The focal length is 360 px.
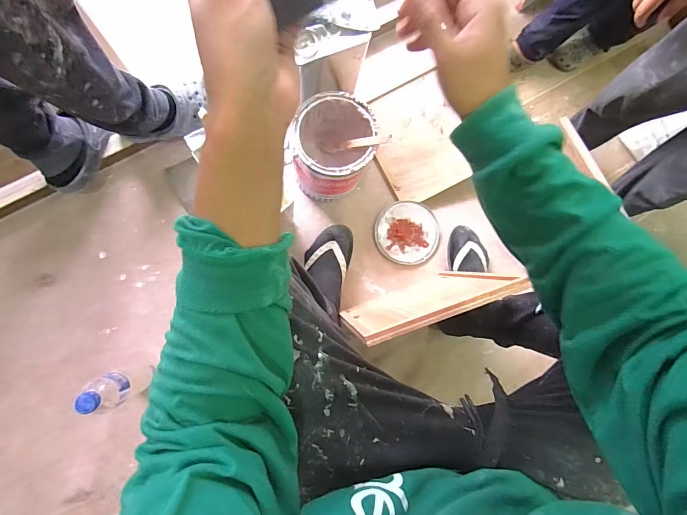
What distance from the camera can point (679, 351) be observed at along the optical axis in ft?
0.87

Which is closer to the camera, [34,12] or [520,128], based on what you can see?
[520,128]

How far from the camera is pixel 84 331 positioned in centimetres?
75.1

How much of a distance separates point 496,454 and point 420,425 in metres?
0.10

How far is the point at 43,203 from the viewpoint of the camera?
0.74 meters

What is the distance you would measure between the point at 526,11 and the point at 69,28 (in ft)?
4.57

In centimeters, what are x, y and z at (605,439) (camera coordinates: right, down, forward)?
(23.0, 16.0, 31.6)

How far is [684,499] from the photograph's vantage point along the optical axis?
231 millimetres

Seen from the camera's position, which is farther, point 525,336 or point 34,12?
point 525,336

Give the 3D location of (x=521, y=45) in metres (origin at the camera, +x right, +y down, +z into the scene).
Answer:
(0.580, -0.690, 1.168)

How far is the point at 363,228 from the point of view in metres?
0.85

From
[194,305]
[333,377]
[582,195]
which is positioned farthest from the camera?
[333,377]

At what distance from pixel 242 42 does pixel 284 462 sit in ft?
1.02

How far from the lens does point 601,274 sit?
0.31 meters

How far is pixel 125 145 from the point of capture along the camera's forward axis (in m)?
0.76

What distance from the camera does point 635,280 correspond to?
0.29 metres

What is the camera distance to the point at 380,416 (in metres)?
0.39

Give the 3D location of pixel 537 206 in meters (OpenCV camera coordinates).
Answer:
(0.173, -0.046, 0.321)

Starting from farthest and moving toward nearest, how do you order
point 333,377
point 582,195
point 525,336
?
point 525,336 → point 333,377 → point 582,195

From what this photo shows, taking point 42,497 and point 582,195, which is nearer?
point 582,195

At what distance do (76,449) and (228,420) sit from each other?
0.72m

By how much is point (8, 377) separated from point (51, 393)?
8.1 centimetres

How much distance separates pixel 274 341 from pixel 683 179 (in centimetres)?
104.9
